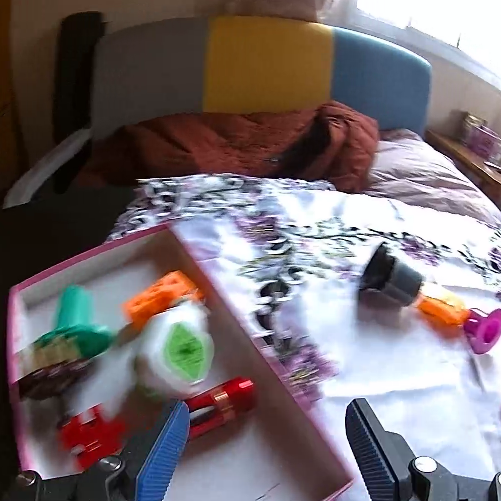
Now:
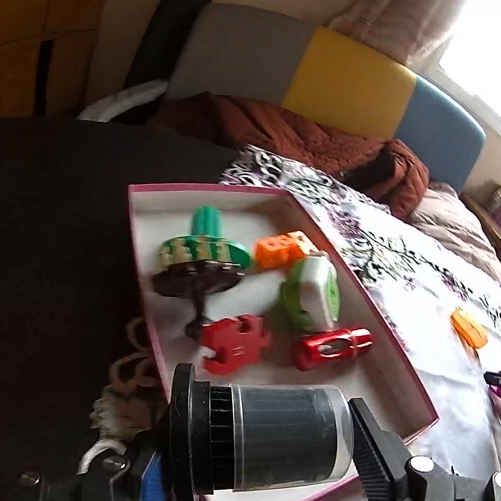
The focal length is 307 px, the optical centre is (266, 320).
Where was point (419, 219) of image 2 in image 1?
[376, 179]
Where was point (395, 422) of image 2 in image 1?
[306, 482]
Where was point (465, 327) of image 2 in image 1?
[435, 303]
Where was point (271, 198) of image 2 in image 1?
[149, 240]
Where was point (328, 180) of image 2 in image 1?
[238, 181]
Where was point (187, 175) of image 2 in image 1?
[81, 240]
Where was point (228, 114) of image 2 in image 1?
[143, 143]
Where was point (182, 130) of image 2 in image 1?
[107, 174]
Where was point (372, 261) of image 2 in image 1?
[289, 264]
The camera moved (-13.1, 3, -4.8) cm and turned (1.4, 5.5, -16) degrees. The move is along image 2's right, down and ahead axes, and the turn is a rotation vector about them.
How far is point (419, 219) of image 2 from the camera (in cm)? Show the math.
In image 1: (376, 179)
Lens distortion: too large to triangulate
Depth by eye ≈ 71.4 cm
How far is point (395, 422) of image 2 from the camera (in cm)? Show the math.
In image 1: (306, 482)
Lens distortion: too large to triangulate
Depth by eye ≈ 23.2 cm
